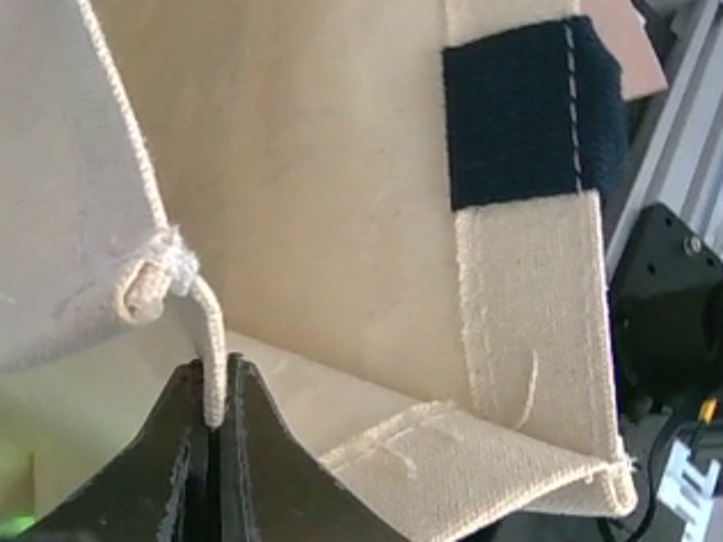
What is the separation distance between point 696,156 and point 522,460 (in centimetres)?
52.6

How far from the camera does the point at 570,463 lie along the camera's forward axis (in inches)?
6.29

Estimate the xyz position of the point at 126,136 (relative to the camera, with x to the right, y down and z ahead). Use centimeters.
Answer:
(-3.1, -1.8, 11.5)

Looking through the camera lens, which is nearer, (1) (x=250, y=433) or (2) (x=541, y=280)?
(1) (x=250, y=433)

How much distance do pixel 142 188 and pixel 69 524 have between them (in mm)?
47

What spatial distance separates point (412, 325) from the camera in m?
0.203

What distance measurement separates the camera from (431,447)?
0.167 metres

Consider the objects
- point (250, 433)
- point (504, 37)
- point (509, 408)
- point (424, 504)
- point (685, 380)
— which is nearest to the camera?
point (250, 433)

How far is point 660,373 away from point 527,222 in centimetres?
35.4

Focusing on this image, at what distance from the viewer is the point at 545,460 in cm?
15.9

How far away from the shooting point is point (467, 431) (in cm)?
17.0

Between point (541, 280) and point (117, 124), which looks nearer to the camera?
point (117, 124)

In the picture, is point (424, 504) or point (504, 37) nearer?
point (424, 504)

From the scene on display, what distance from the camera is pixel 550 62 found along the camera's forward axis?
0.629ft

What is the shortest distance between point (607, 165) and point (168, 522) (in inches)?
5.12

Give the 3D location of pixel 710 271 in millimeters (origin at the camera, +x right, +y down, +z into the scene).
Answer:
(214, 0, 593)

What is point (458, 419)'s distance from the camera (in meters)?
0.174

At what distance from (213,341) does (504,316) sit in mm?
83

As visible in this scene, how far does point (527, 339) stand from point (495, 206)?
3.0cm

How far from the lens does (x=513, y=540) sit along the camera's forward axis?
457 mm

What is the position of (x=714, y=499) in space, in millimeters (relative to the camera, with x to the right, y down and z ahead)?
(204, 134, 559)

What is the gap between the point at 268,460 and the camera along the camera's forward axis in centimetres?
9.8

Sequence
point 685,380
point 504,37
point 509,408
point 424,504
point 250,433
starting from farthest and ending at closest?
point 685,380, point 504,37, point 509,408, point 424,504, point 250,433
